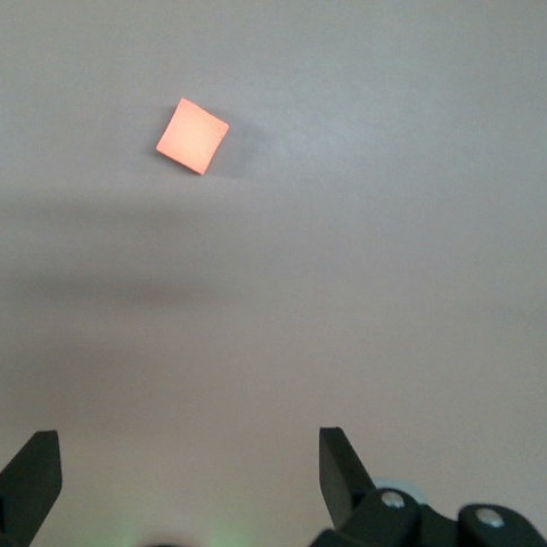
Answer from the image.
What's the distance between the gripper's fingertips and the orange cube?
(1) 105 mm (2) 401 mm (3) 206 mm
(2)
